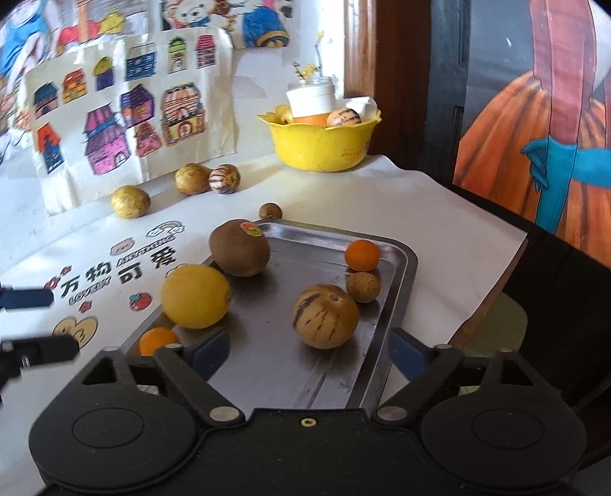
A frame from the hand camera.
- Which is the closer of the two, the yellow bowl @ (320, 142) or the yellow round fruit @ (196, 296)?
= yellow round fruit
- Which is the closer of the two, the small brown fruit @ (363, 287) or the striped fruit @ (224, 180)?
= small brown fruit
- Which is the closer of the two, the steel tray @ (306, 252) or the striped melon @ (325, 316)?
= striped melon
- Which is the closer of the two, the point at (342, 330) or the point at (288, 80)?
= point at (342, 330)
- Which is the closer of the two, the point at (489, 334) or the point at (204, 350)?
= point at (204, 350)
